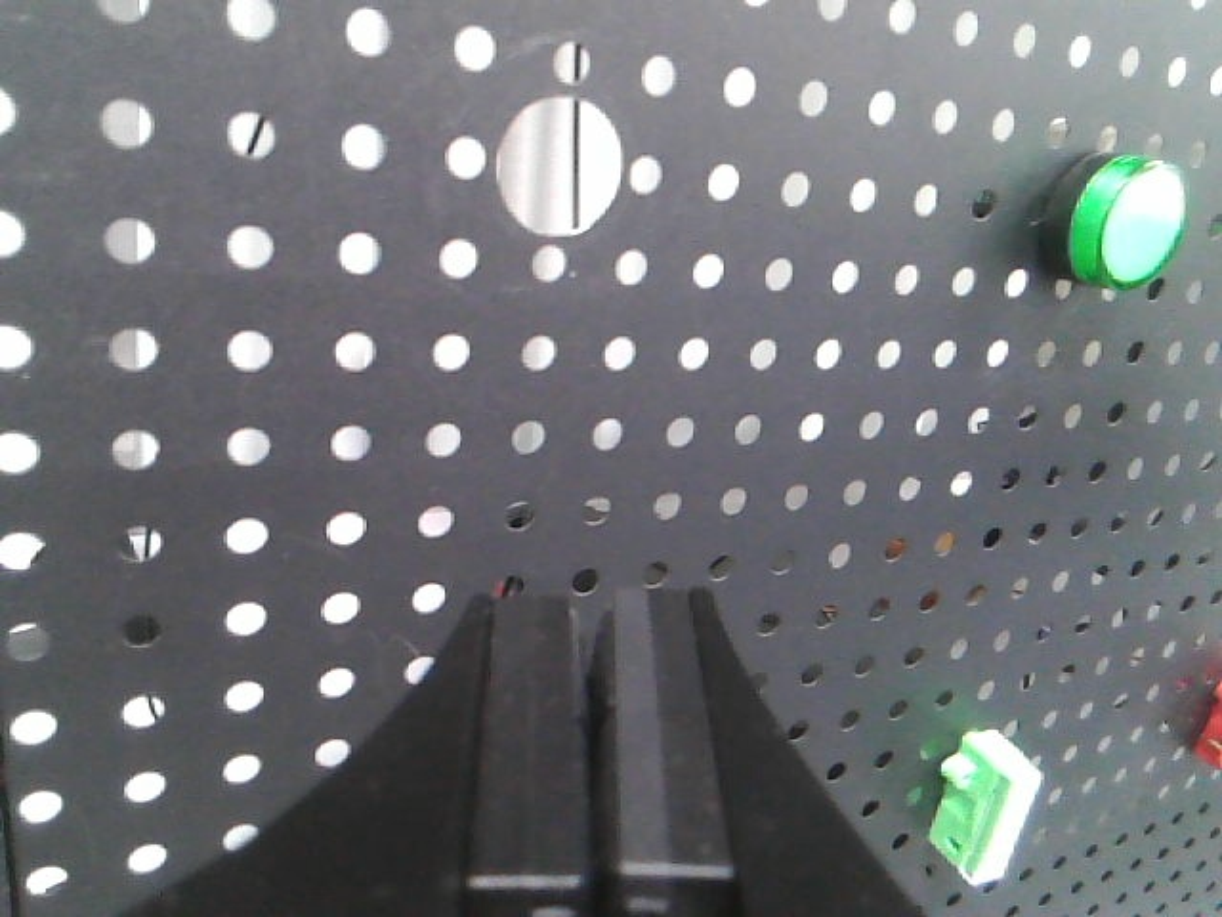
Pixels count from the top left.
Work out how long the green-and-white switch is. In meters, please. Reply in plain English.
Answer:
About 0.039 m.
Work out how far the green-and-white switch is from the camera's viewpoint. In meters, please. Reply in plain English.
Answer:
I'd say 0.246 m.
